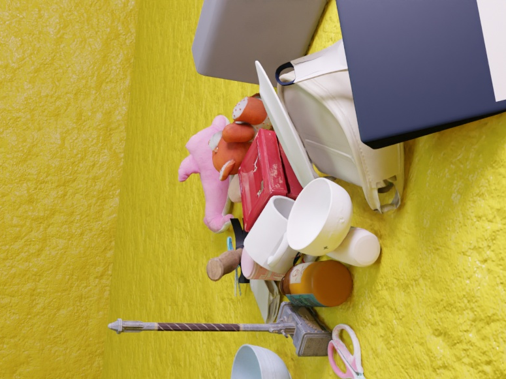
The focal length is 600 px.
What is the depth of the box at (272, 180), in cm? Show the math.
Opposite edges: (264, 129), (245, 231)
Physical size ~ 18.4 cm
Size in pixels = sqrt((264 - 245)**2 + (231 - 129)**2) = 104 px
Distance = focal length * physical size / size in pixels = 600 * 18.4 / 104 = 106.2 cm
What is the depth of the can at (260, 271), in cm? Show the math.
Opposite edges: (241, 253), (282, 278)
Physical size ~ 8.5 cm
Size in pixels = sqrt((282 - 241)**2 + (278 - 253)**2) = 48 px
Distance = focal length * physical size / size in pixels = 600 * 8.5 / 48 = 106.2 cm
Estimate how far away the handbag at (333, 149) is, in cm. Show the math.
Opposite edges: (300, 81), (396, 208)
Physical size ~ 22.0 cm
Size in pixels = sqrt((396 - 300)**2 + (208 - 81)**2) = 159 px
Distance = focal length * physical size / size in pixels = 600 * 22.0 / 159 = 83.0 cm
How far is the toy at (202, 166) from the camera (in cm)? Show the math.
Opposite edges: (214, 117), (219, 233)
Physical size ~ 25.8 cm
Size in pixels = sqrt((219 - 214)**2 + (233 - 117)**2) = 116 px
Distance = focal length * physical size / size in pixels = 600 * 25.8 / 116 = 133.4 cm
